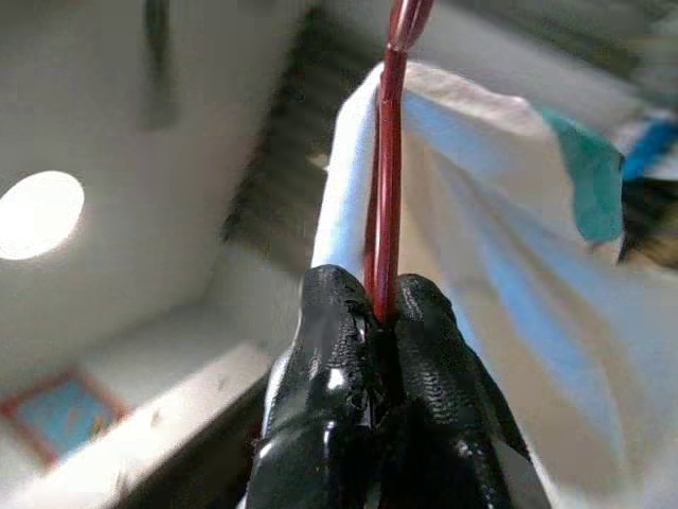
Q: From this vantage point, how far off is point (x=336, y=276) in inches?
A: 3.3 in
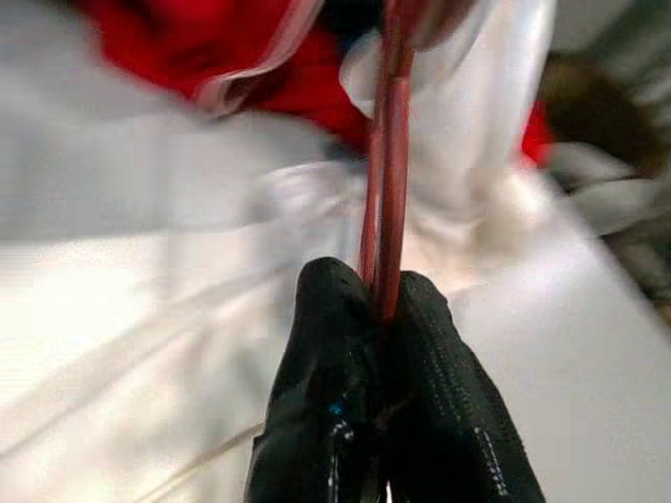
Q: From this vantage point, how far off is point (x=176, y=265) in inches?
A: 7.7 in
